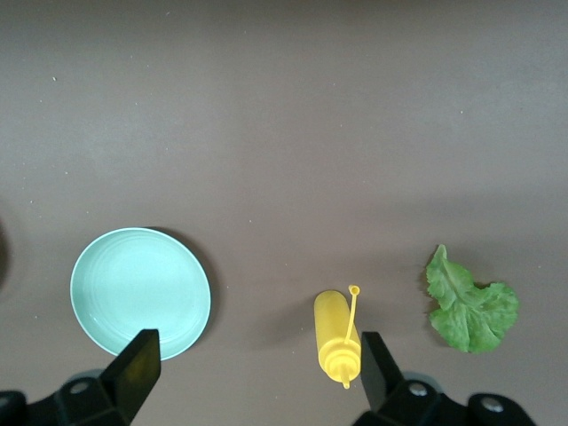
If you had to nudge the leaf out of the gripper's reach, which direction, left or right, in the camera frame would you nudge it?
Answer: right
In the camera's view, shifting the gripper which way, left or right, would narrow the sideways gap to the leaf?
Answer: right
